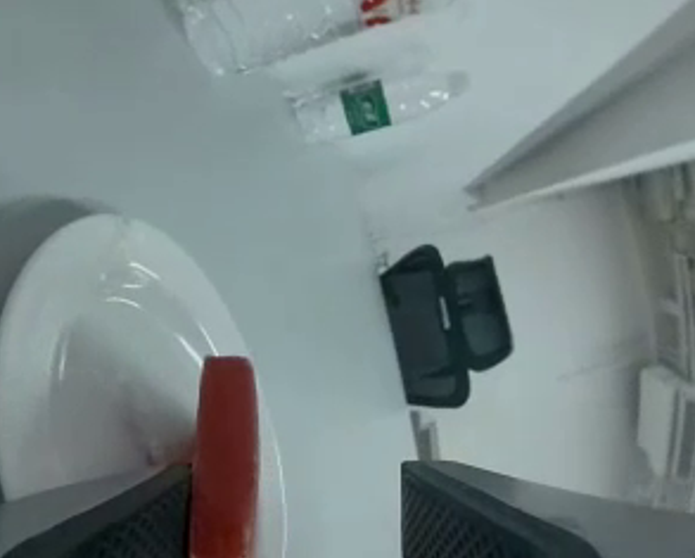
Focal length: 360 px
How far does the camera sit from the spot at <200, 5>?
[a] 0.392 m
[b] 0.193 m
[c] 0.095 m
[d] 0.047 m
b

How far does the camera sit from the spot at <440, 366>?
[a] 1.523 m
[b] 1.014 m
b

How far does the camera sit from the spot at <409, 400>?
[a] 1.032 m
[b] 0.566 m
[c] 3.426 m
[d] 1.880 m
a

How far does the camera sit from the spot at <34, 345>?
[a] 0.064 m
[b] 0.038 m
a

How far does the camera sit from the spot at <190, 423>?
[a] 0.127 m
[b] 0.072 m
a

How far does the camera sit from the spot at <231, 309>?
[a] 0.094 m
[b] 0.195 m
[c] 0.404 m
b

